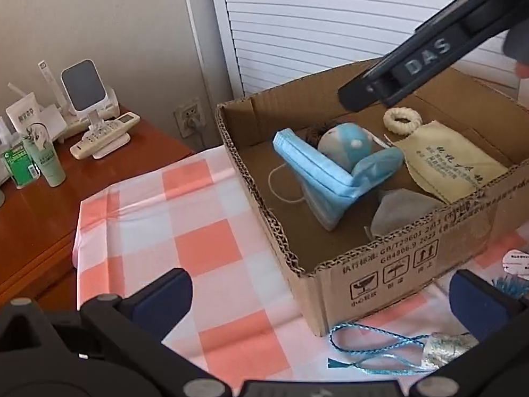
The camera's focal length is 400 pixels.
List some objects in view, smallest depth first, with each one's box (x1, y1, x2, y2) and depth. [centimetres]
1. gray cloth pouch: [365, 189, 445, 241], 29.5 cm
2. light blue cloth: [273, 129, 403, 231], 30.6 cm
3. beige cloth pouch: [394, 121, 508, 204], 36.7 cm
4. cream scrunchie: [383, 107, 423, 136], 44.8 cm
5. green plastic bottle: [22, 123, 66, 187], 50.3 cm
6. white remote control: [70, 112, 140, 160], 59.1 cm

